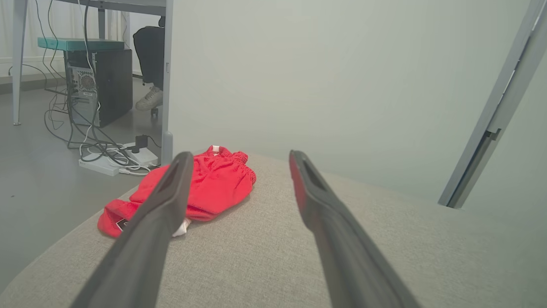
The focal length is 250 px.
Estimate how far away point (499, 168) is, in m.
0.66
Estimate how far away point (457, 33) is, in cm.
61.4
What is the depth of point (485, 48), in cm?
60.3
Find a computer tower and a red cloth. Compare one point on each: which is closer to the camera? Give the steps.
Computer tower: at (103, 86), depth ~ 156.0 cm
Red cloth: at (224, 178), depth ~ 39.0 cm
Depths: 39.0 < 156.0
Closer: red cloth
